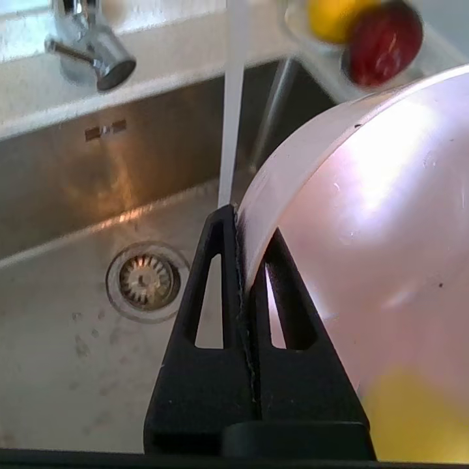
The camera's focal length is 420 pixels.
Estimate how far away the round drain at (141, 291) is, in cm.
59.3
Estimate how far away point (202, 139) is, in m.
0.56
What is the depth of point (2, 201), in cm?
47.5
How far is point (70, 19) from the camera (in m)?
0.40
